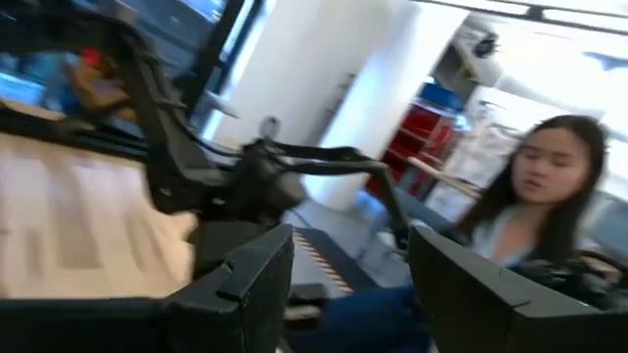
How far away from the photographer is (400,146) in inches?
126.93

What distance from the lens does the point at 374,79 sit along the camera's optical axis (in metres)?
2.660

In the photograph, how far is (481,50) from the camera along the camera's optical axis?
319.8 centimetres

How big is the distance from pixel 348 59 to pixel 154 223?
7.995 feet

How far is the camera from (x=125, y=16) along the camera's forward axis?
1.205 ft

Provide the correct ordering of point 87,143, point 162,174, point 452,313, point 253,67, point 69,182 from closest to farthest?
point 452,313
point 162,174
point 69,182
point 87,143
point 253,67

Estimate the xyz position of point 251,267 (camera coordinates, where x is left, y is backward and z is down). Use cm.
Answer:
(1.4, -7.0, 1.9)

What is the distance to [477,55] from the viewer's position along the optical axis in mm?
3207

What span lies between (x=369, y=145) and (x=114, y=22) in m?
2.626

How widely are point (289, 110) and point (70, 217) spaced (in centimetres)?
233.2

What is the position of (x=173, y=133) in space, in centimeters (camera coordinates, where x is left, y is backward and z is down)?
(15.1, -33.2, -4.8)

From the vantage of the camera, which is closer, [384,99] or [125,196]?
[125,196]

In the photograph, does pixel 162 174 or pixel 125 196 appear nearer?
pixel 162 174

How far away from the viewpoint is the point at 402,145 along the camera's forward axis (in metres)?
3.218

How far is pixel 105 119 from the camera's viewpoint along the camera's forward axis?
28.56 inches

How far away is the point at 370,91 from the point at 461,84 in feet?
4.083

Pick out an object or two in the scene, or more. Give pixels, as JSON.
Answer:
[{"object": "person", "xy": [535, 196]}]

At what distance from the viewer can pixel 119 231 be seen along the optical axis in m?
0.457
